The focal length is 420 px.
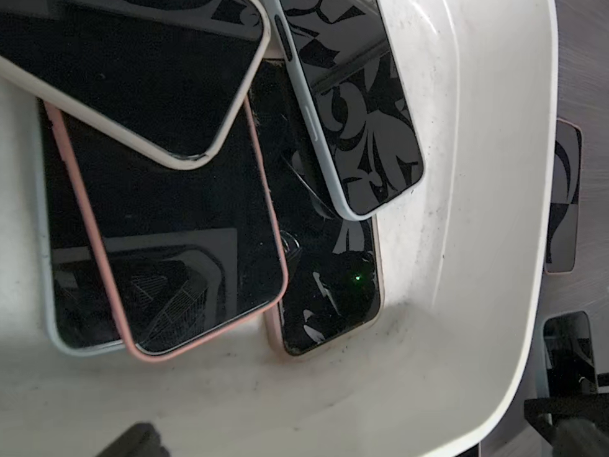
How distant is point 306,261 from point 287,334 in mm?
37

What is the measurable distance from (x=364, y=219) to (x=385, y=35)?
0.106 meters

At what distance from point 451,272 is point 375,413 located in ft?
0.384

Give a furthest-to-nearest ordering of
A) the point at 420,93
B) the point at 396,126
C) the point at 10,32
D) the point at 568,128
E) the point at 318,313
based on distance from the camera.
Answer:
the point at 568,128 → the point at 420,93 → the point at 396,126 → the point at 318,313 → the point at 10,32

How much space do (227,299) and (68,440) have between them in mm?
74

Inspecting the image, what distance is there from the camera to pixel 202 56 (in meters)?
0.165

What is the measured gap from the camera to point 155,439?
4.29 inches

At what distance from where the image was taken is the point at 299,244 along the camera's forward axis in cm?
22.0

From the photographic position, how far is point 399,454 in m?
0.187

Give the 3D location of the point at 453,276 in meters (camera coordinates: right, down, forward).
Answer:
(0.107, 0.032, 0.287)

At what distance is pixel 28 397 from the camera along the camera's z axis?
171 millimetres

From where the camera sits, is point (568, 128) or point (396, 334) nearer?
point (396, 334)

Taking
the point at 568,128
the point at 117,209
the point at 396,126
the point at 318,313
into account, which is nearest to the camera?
the point at 117,209

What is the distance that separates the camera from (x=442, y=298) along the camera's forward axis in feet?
0.943

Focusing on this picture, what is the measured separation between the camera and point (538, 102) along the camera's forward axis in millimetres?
248

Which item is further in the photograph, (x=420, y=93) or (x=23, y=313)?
(x=420, y=93)

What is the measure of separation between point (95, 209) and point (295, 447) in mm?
121

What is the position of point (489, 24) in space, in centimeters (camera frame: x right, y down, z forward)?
(12.2, -12.6, 25.8)

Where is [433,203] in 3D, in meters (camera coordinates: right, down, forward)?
(0.094, -0.017, 0.291)

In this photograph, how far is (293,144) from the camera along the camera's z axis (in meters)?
0.217

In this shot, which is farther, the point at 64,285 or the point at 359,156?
the point at 359,156

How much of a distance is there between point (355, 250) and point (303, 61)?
10.2cm

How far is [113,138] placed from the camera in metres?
0.155
